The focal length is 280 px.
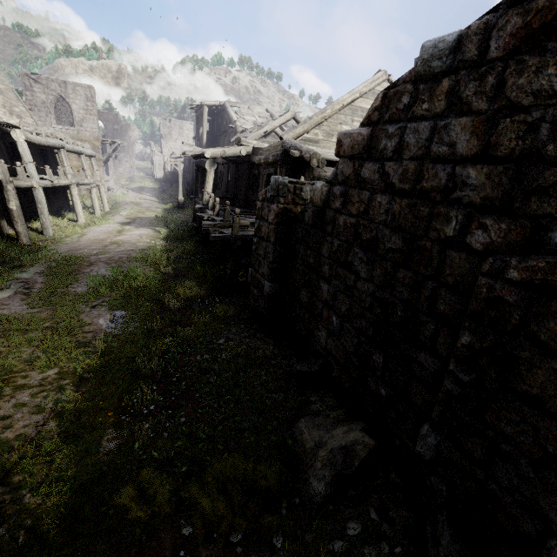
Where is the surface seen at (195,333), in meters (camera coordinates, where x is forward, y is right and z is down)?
(6.41, -1.91, 1.27)

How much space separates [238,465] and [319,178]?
27.0 ft

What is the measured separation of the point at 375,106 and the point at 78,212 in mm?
21243

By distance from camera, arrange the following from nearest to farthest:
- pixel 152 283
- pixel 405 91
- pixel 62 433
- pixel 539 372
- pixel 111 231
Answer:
pixel 539 372, pixel 405 91, pixel 62 433, pixel 152 283, pixel 111 231

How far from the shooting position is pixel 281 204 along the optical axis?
19.2 ft

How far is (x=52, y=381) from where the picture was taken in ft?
14.8

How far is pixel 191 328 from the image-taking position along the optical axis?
6480 mm

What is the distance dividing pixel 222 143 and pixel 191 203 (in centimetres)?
872

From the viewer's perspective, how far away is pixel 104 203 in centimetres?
2491

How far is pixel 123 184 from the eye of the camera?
147ft

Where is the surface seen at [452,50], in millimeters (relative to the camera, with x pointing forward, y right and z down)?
(2803, 1747, -2299)

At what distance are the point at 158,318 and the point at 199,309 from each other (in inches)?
44.4

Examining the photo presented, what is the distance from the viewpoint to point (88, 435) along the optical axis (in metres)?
3.71

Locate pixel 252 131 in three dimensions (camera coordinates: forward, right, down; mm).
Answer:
(20484, -1888, -10786)

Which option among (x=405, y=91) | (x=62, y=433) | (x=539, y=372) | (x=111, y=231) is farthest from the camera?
(x=111, y=231)

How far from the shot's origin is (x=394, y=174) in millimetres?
3525

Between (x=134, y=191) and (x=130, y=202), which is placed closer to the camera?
(x=130, y=202)

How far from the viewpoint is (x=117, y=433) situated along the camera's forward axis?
12.7ft

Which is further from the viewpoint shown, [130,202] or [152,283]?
[130,202]

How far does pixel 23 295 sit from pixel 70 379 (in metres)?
4.51

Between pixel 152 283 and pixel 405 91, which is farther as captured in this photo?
pixel 152 283

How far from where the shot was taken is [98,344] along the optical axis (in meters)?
5.58

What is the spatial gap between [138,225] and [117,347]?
15460mm
